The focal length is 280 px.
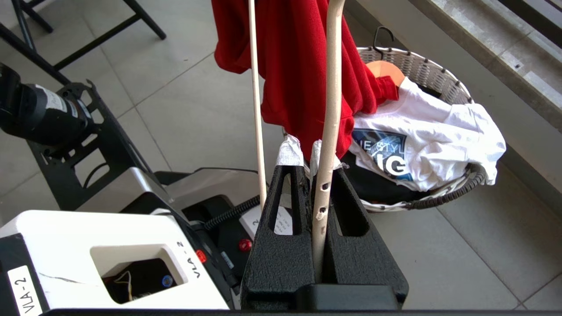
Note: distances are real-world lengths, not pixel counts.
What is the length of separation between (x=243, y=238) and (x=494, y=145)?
20.63 inches

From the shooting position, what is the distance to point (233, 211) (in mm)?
638

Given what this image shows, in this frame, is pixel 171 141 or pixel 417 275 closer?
pixel 417 275

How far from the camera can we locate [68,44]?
47.26 inches

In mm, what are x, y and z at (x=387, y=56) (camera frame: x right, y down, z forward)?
(229, -224, 622)

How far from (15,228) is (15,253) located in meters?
0.022

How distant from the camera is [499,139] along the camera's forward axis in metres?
0.501

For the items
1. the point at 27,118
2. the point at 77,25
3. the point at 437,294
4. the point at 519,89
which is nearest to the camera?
the point at 27,118

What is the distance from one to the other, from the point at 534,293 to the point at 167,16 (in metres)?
1.546

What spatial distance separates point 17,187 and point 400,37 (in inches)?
57.44

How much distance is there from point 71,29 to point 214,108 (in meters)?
0.800

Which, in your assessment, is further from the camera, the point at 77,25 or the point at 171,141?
the point at 77,25

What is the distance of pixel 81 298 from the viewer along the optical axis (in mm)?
217

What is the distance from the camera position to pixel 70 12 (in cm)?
125.2

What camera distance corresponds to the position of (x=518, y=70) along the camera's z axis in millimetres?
623

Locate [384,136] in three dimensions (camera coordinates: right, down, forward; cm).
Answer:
(19.9, -4.4, 55.6)

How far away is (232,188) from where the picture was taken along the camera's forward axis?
666 millimetres

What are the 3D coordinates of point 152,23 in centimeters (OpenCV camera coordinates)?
(-49.5, -51.4, 106.9)

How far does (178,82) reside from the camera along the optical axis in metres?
1.078

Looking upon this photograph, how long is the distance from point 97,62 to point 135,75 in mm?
198

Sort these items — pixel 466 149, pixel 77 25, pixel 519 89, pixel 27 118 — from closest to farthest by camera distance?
pixel 27 118 < pixel 466 149 < pixel 519 89 < pixel 77 25

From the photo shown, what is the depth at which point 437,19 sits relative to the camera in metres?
0.713

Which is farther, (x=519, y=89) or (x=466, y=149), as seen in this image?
(x=519, y=89)
